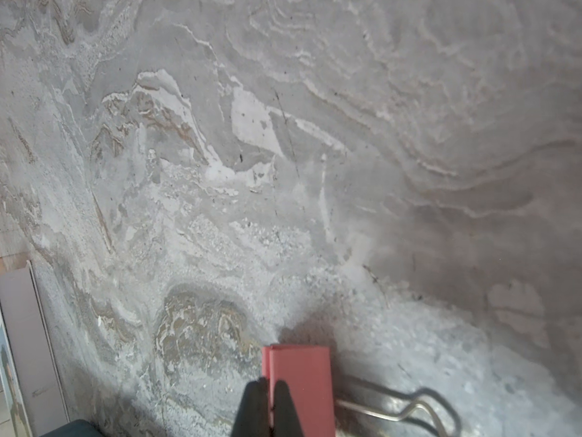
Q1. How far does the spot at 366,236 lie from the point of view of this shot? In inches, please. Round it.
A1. That's 5 in.

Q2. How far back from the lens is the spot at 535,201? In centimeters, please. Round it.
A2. It's 9 cm away.

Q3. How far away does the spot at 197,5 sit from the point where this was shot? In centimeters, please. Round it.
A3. Close to 15 cm.

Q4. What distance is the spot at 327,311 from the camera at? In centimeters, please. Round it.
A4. The depth is 13 cm.

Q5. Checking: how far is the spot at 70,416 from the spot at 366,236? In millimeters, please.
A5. Just about 471 mm.

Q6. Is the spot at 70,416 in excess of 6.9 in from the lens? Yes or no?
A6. Yes

